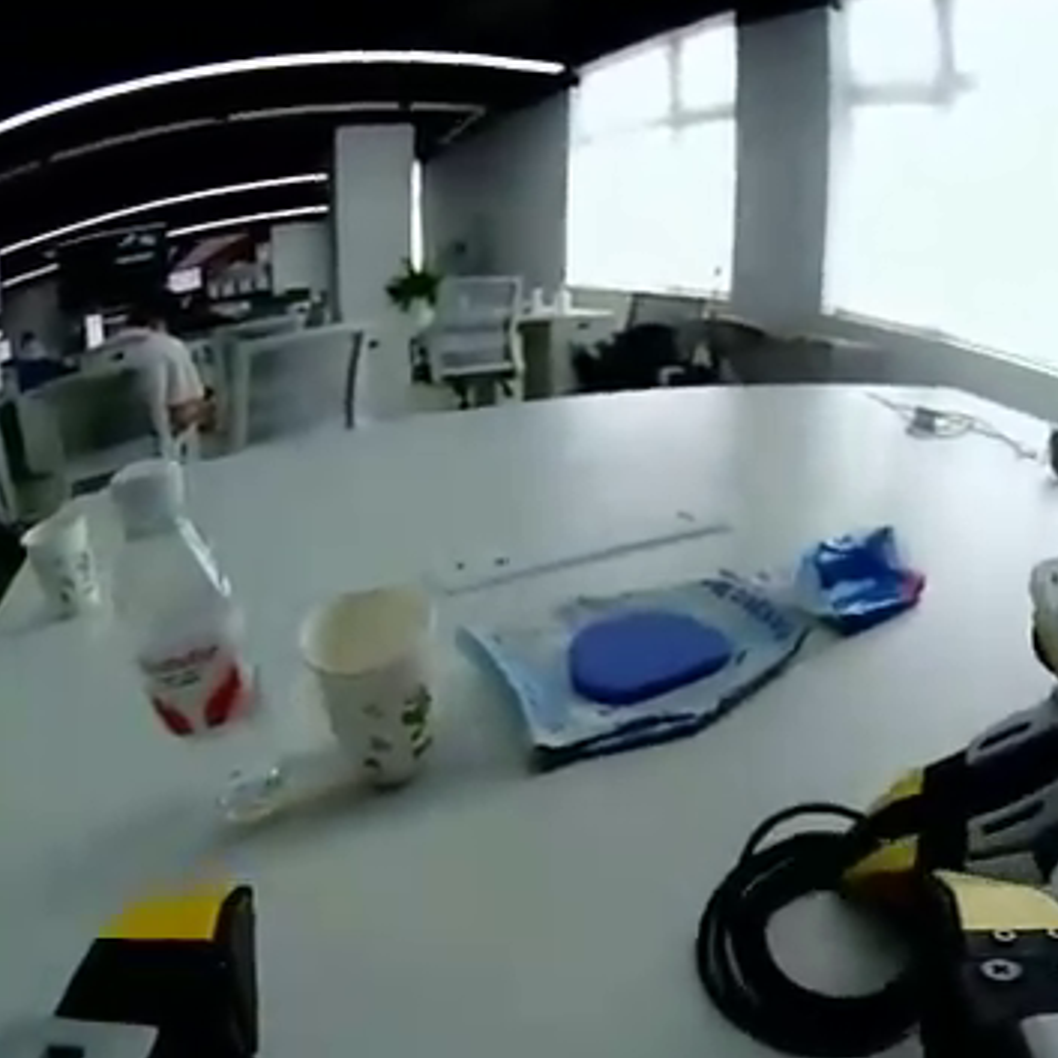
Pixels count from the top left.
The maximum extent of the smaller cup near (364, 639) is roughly 0.093 m.
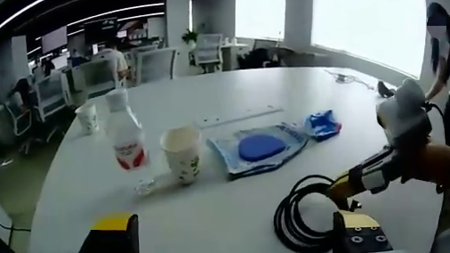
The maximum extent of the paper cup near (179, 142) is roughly 0.097 m.
